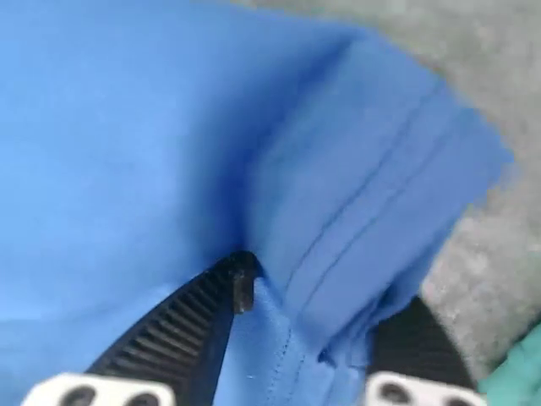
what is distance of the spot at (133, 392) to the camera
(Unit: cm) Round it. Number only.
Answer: 7
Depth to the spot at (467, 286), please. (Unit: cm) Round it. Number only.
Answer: 14
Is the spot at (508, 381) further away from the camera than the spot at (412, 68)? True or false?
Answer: True.
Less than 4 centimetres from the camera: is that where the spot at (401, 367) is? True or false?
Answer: False.
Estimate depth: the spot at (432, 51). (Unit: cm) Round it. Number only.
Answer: 9
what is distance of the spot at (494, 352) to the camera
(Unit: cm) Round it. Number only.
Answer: 16
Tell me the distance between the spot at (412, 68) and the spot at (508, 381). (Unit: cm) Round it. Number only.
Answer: 13
